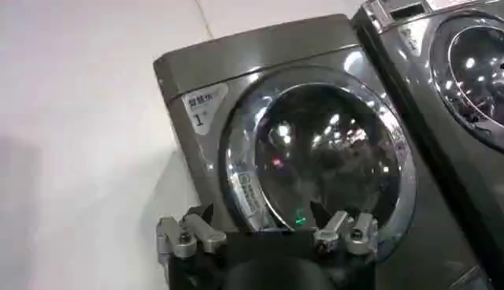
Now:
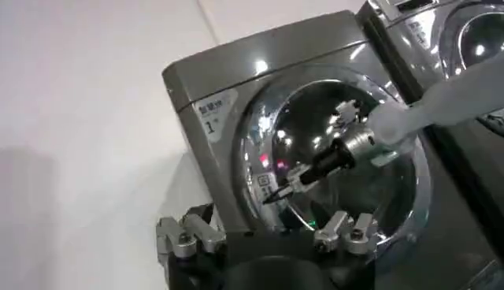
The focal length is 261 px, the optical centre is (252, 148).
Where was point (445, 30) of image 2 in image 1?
[436, 39]
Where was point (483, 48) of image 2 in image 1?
[474, 60]
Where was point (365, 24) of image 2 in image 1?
[358, 28]
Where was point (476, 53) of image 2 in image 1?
[467, 65]
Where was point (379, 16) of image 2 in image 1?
[373, 22]
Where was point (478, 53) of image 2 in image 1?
[468, 65]
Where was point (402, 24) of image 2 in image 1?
[395, 30]
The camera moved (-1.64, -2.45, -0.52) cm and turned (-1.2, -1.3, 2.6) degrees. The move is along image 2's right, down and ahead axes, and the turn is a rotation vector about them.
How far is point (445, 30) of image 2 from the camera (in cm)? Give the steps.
Match in image 1: (436, 39)
Lens distortion: small
Corrected for the turn = (436, 39) rotated by (1.2, 1.3, -2.6) degrees = (441, 22)
Parallax in y = 22 - 30 = -8 px, too small to triangulate
Estimated depth ≈ 90.9 cm
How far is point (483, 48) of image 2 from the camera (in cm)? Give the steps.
Match in image 1: (474, 60)
Lens distortion: small
Corrected for the turn = (474, 60) rotated by (1.2, 1.3, -2.6) degrees = (482, 42)
Parallax in y = 42 - 48 = -6 px, too small to triangulate
Estimated depth ≈ 92.8 cm
